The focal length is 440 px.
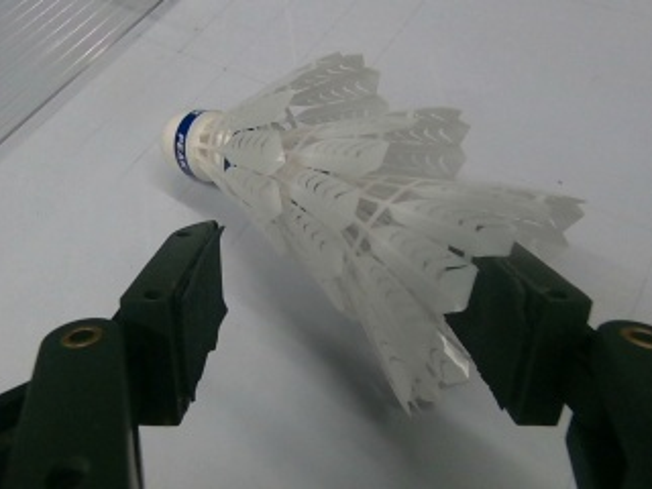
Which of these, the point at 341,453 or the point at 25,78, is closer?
the point at 341,453

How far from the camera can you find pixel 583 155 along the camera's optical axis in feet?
0.535

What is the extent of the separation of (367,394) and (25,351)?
0.116 meters

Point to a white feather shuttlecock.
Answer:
(347, 204)

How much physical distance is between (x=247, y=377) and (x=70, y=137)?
14.0 centimetres

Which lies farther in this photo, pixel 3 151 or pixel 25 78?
pixel 25 78

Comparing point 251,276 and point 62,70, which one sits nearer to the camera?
point 251,276

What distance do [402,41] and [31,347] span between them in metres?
0.194

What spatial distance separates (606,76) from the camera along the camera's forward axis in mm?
181

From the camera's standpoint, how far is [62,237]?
0.543 ft

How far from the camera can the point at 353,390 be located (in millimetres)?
130

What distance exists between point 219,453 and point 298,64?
0.532 feet

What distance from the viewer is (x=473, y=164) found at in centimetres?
16.5

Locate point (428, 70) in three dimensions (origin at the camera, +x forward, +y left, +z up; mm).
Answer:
(191, -44, 74)

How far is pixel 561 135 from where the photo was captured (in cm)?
16.8

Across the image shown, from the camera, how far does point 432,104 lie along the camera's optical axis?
0.181 m

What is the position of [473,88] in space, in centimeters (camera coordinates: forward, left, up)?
(18.3, -6.0, 6.3)

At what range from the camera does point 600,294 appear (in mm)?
138
